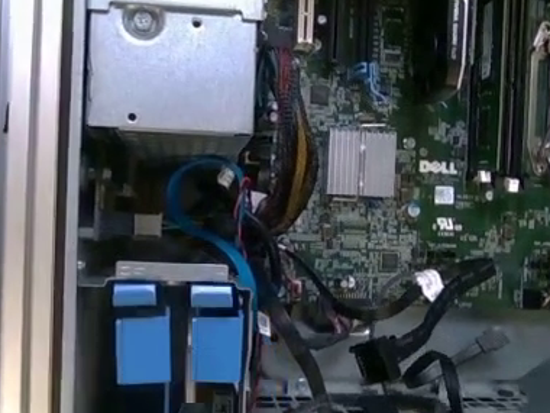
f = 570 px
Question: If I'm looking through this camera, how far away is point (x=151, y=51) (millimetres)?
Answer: 215 millimetres

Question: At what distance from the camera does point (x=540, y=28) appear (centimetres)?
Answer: 39.6 centimetres

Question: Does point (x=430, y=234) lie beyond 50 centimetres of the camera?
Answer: no

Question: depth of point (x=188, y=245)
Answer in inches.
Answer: 11.3 inches

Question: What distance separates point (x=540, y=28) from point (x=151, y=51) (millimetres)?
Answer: 293 millimetres

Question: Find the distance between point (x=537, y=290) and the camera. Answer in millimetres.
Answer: 393 millimetres

